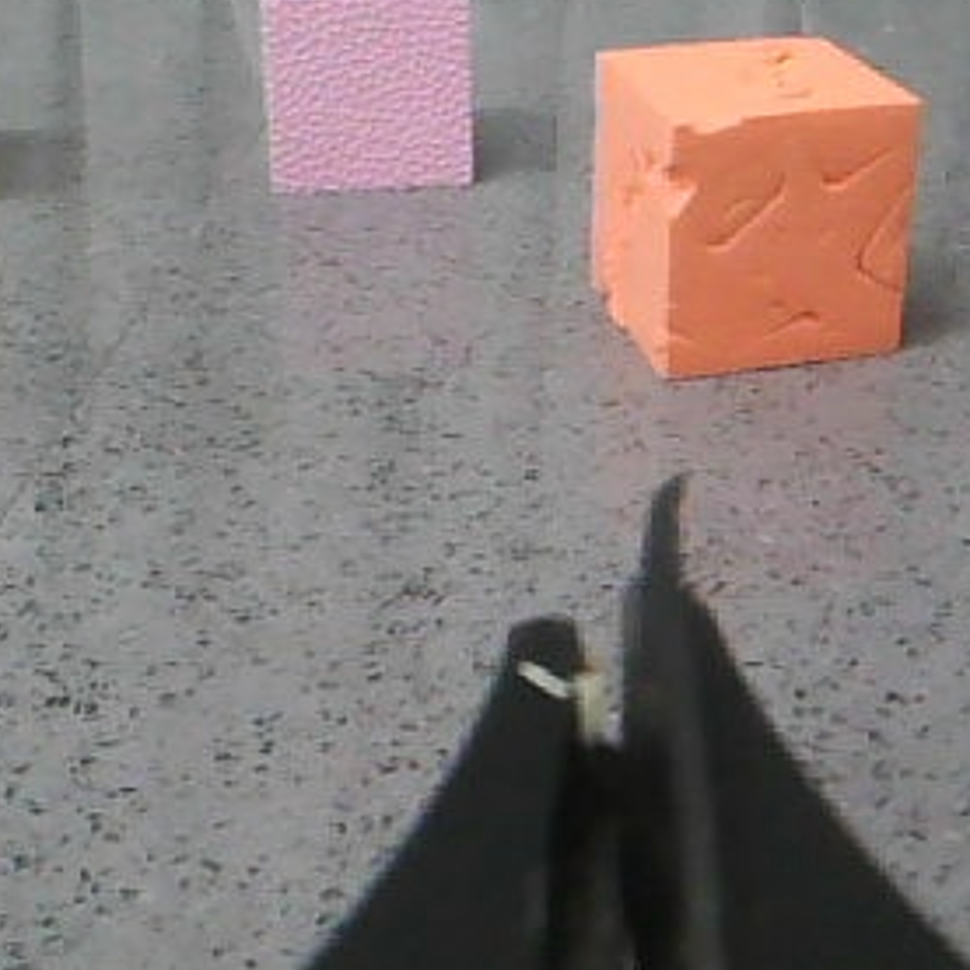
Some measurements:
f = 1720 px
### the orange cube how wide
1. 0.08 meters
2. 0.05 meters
1. 0.08 meters

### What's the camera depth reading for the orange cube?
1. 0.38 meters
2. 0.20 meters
1. 0.38 meters

